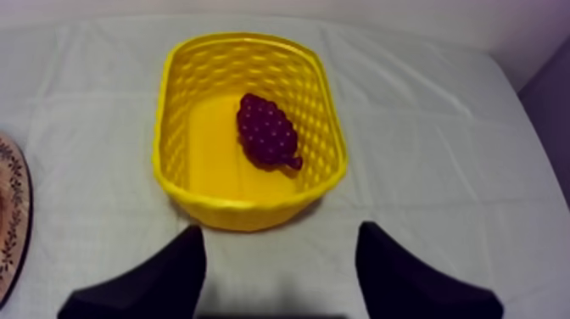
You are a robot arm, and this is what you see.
<question>hey which is further back, the spot at pixel (505, 248) or the spot at pixel (506, 128)
1) the spot at pixel (505, 248)
2) the spot at pixel (506, 128)</question>
<answer>2</answer>
<question>If I'm looking through this camera, how far away is the spot at pixel (41, 289)?
1) 0.271 meters
2) 0.160 meters</question>
<answer>1</answer>
<question>Could you work out the distance between the spot at pixel (265, 49) and the spot at pixel (511, 64)?
1) 0.725 meters
2) 1.288 meters</question>
<answer>1</answer>
<question>The spot at pixel (445, 58) vs the spot at pixel (265, 49): is the first one nearer the camera?
1) Yes
2) No</question>
<answer>2</answer>
<question>Is the spot at pixel (311, 245) nearer the camera than the spot at pixel (511, 64) is?
1) Yes
2) No</question>
<answer>1</answer>
<question>Estimate the real-world distance between the spot at pixel (311, 245) and the spot at pixel (41, 289).
1) 0.324 meters
2) 0.188 meters
3) 0.064 meters
4) 0.109 meters</question>
<answer>1</answer>
